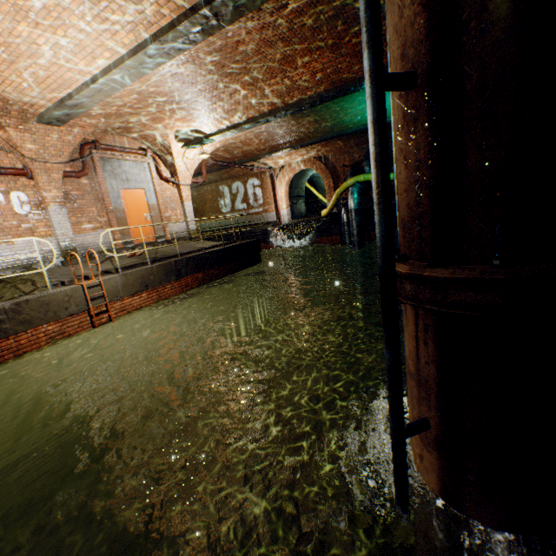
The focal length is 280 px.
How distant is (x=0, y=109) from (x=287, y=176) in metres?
15.7

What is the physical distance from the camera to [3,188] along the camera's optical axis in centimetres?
763

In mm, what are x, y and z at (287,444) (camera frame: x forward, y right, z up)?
(7902, 259, -4729)

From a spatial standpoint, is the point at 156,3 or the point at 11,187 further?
the point at 11,187

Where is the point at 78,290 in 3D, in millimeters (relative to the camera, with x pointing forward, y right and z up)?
(7094, -5088, -321)

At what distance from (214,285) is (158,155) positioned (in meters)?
6.03

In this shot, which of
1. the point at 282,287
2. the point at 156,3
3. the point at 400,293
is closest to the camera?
the point at 400,293

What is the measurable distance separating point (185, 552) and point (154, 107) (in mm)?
11375

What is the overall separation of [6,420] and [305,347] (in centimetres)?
1012

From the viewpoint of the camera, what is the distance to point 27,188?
26.5ft

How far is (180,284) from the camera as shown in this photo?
32.8 feet

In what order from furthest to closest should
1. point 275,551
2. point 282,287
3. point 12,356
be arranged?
point 282,287
point 12,356
point 275,551

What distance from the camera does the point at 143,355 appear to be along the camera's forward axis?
342 inches

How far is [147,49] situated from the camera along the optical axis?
16.9 feet

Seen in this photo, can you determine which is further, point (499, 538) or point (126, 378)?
point (126, 378)

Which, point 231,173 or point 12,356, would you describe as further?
point 231,173

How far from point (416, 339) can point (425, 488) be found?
1.24m

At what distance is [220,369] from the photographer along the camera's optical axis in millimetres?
11039

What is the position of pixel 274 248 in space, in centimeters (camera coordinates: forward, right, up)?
(1955, -21, 211)

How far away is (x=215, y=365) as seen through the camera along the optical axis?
11156 millimetres

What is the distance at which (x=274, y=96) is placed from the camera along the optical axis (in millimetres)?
8648

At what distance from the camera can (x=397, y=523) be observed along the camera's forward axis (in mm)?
1903

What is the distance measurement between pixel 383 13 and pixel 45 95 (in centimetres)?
780
